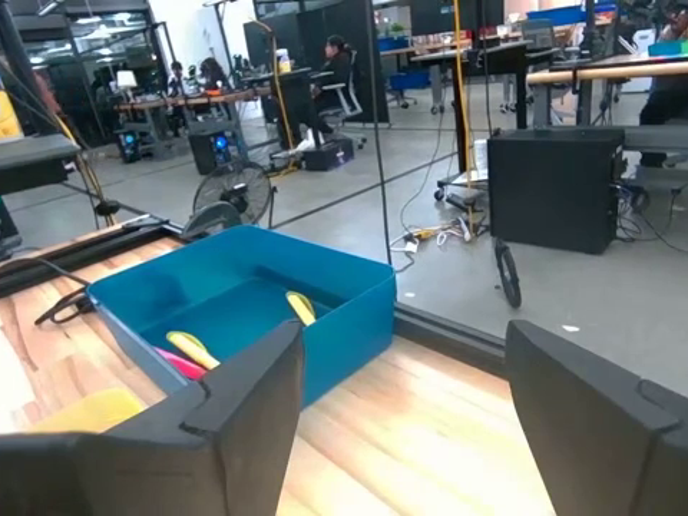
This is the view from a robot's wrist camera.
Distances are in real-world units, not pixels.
the spot at (x=641, y=115) distance from the spot at (x=419, y=288) = 1.40 metres
measured depth of the blue tray seen at (x=254, y=310) = 0.51 metres
measured distance the blue tray seen at (x=254, y=310) to the spot at (x=347, y=258) = 0.13 metres
the spot at (x=307, y=132) distance to camera = 5.23 metres
